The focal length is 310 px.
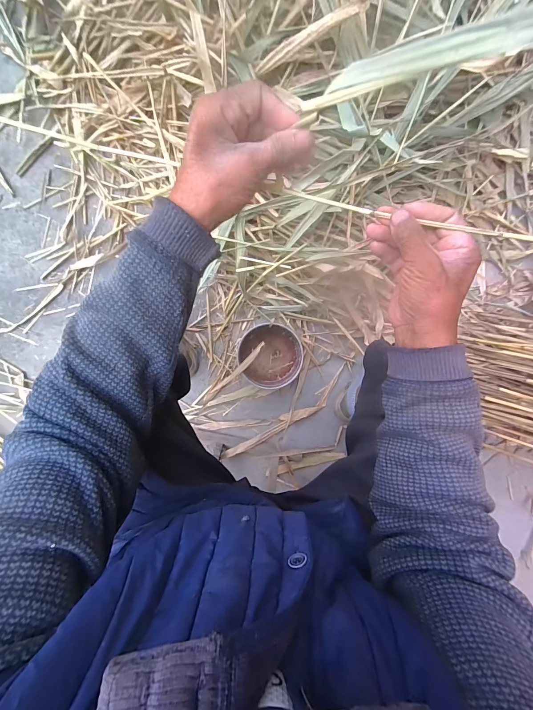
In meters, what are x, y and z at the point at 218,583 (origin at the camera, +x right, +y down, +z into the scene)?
(-0.032, 0.151, 0.203)

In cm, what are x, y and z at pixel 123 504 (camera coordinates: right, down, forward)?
(-13.0, 13.6, 27.8)

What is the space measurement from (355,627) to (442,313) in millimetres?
248

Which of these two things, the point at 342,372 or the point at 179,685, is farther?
the point at 342,372

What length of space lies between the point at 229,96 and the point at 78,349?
22.7 centimetres

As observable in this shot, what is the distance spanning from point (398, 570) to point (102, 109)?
984mm

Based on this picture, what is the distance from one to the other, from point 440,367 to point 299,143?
0.752 feet

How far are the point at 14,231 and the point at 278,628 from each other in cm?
100.3

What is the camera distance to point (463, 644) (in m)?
0.217

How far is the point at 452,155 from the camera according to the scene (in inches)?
26.01

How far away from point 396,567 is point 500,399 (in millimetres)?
528

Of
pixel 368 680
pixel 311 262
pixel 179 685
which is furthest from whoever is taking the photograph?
pixel 311 262

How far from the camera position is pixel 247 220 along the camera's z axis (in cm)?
66.9

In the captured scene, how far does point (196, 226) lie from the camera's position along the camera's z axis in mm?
253

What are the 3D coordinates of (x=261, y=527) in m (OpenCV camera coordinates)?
(-0.004, 0.149, 0.264)

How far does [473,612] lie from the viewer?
0.235m

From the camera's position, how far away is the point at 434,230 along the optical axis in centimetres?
29.9

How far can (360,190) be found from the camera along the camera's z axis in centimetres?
64.9

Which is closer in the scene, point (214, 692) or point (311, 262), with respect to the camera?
point (214, 692)

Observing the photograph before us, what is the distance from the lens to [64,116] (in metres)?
0.729

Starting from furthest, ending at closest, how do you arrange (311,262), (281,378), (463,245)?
(281,378) → (311,262) → (463,245)

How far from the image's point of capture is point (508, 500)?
823mm

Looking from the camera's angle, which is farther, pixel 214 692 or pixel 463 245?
pixel 463 245
